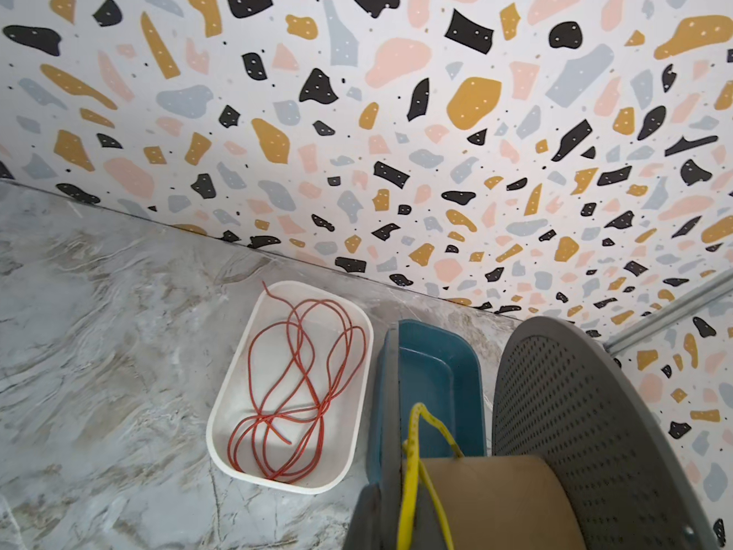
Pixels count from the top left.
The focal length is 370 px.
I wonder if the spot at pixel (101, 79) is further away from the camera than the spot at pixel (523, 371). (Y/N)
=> Y
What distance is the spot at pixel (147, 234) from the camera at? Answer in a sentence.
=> Its depth is about 56.9 cm.
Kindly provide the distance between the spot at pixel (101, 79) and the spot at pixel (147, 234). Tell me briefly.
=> About 19.1 cm.
